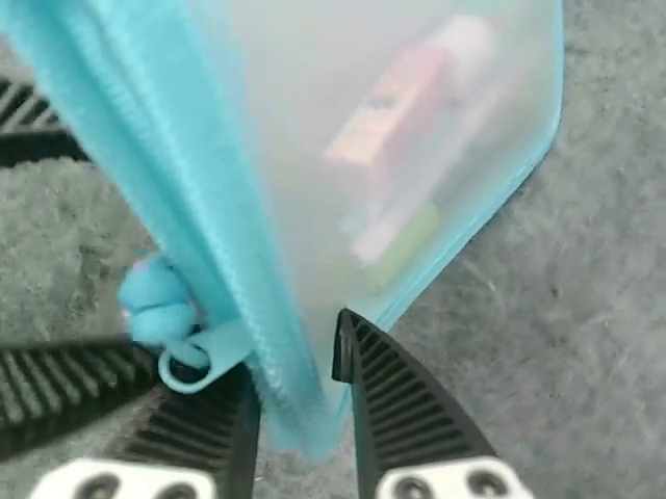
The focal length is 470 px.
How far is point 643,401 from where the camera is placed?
0.224 m

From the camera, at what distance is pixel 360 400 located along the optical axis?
9.9 cm

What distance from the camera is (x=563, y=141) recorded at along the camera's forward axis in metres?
0.231

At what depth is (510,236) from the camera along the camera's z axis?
0.222m

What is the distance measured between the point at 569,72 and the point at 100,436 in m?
0.273

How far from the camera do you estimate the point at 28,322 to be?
0.194 meters

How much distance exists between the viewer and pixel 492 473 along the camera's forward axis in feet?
0.242

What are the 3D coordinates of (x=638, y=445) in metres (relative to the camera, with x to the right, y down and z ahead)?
(0.139, 0.092, 0.221)

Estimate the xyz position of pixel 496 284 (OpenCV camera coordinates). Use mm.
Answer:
(72, 16, 220)

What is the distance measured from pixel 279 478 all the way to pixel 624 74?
256mm

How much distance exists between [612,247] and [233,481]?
0.214 m

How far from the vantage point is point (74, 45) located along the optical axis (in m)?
0.065

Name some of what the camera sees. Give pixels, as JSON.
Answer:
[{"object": "pouch", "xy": [343, 125]}]

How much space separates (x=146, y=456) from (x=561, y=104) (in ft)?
0.768

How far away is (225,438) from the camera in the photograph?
0.085 m

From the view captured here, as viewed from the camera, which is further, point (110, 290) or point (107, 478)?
point (110, 290)

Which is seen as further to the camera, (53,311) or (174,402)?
(53,311)

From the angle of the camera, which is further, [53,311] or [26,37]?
[53,311]
